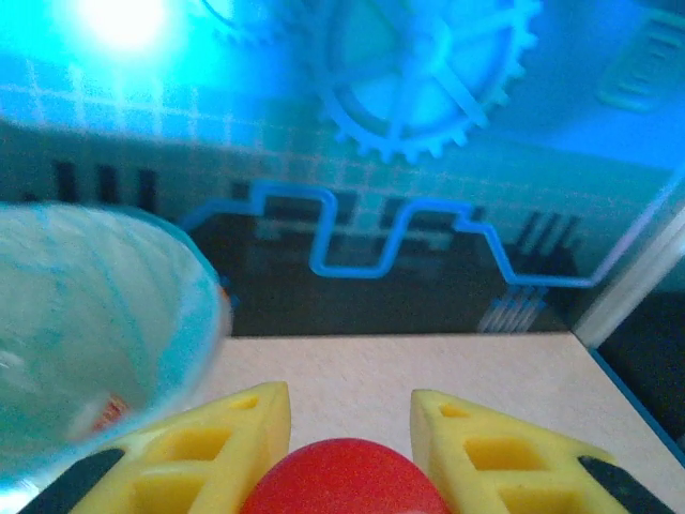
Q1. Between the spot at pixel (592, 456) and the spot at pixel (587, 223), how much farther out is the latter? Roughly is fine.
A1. 26 inches.

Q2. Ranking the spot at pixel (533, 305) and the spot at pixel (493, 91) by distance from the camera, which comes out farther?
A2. The spot at pixel (533, 305).

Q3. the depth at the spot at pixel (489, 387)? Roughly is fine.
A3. 29 inches.

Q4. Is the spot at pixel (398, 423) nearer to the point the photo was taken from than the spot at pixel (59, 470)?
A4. Yes.

